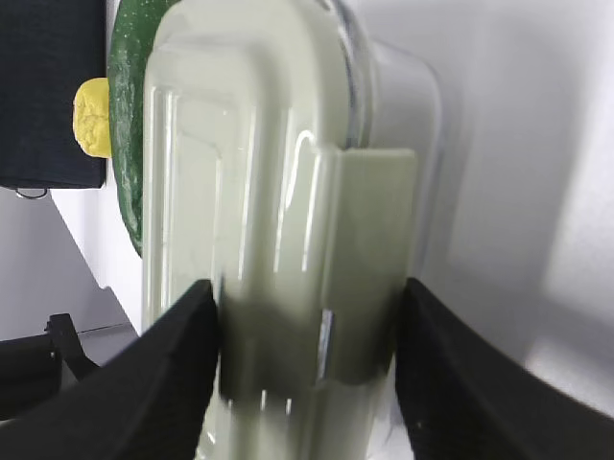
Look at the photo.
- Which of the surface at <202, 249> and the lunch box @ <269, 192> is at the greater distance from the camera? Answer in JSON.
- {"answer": "surface at <202, 249>"}
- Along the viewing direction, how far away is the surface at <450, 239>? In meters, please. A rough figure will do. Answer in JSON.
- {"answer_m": 0.14}
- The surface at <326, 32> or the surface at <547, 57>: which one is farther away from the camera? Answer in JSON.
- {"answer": "surface at <547, 57>"}
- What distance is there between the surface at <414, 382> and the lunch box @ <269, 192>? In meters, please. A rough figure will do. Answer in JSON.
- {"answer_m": 0.05}
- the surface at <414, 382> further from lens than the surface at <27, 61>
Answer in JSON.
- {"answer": false}
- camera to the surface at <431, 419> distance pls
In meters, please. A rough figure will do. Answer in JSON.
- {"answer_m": 0.09}
